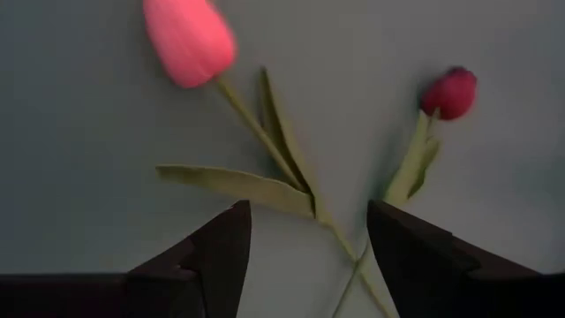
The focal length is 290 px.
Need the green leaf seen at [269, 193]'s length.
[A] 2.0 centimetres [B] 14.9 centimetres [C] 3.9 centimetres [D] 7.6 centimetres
D
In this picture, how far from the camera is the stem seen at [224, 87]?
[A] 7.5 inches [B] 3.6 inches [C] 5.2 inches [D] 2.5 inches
C
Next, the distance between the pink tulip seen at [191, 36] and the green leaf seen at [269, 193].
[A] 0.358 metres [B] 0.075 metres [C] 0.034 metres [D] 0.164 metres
B
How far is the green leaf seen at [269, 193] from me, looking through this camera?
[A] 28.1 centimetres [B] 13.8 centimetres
B
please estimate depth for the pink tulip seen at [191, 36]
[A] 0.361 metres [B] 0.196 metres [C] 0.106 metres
C
